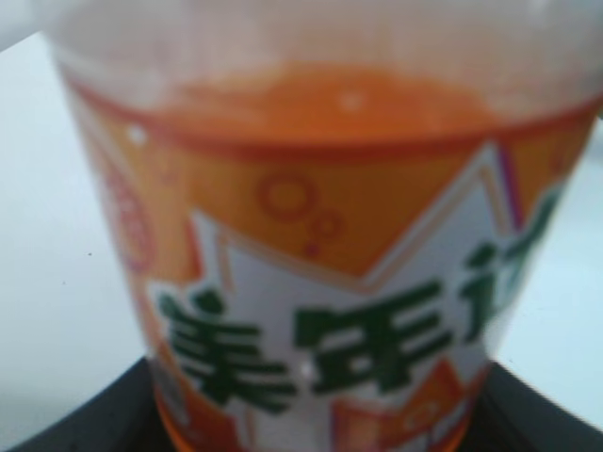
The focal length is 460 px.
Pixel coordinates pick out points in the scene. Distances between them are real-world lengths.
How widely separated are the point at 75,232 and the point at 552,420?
0.775 feet

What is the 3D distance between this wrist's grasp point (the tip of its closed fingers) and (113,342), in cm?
11.8

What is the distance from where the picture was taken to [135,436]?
0.07 meters

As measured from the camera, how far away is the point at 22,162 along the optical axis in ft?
0.95

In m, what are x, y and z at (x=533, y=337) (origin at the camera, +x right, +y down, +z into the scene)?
(0.101, 0.055, 0.204)

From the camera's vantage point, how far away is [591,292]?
22.4 cm

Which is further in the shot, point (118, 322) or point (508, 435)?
point (118, 322)

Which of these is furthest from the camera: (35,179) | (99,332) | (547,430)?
(35,179)

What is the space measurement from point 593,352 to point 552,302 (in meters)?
0.03

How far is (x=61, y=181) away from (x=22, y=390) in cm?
13.2

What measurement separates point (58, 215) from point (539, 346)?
248mm

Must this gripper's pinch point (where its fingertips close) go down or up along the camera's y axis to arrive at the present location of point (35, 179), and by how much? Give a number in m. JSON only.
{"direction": "up", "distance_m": 0.054}

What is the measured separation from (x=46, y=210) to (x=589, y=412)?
0.28 meters

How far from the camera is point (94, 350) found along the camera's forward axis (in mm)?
197

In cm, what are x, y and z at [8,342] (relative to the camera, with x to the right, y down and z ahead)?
(-12.5, 5.6, 19.9)

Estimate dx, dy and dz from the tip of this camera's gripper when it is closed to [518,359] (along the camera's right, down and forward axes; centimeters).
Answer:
(8.8, 2.7, 7.6)

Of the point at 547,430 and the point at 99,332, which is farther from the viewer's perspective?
the point at 99,332

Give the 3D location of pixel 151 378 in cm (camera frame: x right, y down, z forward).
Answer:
(-2.8, 3.1, 8.7)

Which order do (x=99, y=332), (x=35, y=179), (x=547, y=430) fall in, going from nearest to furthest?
1. (x=547, y=430)
2. (x=99, y=332)
3. (x=35, y=179)

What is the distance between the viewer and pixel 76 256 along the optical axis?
236mm

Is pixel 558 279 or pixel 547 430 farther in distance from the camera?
pixel 558 279

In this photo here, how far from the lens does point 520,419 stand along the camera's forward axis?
73 mm

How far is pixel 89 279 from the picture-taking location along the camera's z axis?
0.740ft

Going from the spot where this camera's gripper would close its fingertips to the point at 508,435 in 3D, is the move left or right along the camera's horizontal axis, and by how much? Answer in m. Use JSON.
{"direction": "right", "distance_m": 0.028}

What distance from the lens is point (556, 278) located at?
0.757ft

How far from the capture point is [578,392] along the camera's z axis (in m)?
0.19

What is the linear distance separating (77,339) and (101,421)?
0.473 ft
